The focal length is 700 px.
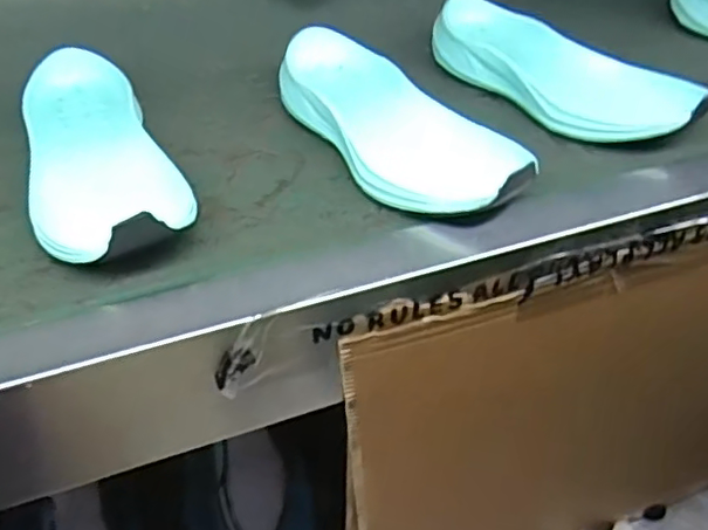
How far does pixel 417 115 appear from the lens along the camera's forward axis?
0.457 meters

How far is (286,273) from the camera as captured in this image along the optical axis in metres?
0.391

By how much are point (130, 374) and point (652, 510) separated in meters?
0.533

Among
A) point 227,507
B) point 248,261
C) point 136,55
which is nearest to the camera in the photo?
point 248,261

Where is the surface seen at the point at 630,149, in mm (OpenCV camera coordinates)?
(190, -80, 479)

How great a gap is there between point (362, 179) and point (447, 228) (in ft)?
0.219

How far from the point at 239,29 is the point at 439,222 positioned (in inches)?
13.38

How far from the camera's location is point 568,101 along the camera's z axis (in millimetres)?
488

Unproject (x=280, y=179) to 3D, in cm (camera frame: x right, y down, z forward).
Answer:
(-4.8, -5.6, 45.8)

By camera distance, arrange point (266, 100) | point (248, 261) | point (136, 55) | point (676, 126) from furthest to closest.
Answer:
1. point (136, 55)
2. point (266, 100)
3. point (676, 126)
4. point (248, 261)

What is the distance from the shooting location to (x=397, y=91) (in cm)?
47.4

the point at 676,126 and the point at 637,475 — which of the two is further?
the point at 637,475

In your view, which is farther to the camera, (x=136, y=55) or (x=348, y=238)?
(x=136, y=55)

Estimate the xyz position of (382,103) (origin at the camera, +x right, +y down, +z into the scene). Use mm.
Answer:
(19, -108, 466)

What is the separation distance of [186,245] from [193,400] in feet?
0.853

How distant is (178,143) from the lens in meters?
0.499

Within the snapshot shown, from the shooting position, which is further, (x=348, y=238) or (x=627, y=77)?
(x=627, y=77)

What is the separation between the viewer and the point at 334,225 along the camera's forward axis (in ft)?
1.386

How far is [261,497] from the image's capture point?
0.757 metres

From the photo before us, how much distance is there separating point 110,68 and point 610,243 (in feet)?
1.175

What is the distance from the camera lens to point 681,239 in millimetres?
437

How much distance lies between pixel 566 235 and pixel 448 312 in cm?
8.2

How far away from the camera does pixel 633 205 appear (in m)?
0.419
